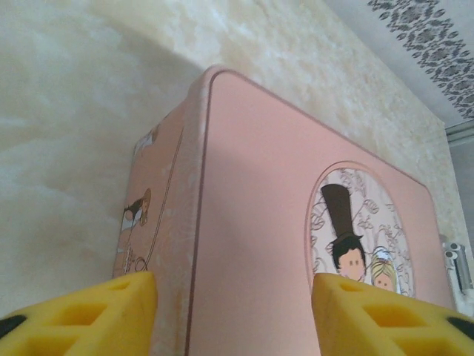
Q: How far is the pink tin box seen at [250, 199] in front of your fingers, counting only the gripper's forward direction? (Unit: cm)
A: 3 centimeters
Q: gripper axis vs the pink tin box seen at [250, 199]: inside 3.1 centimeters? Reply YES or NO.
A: YES
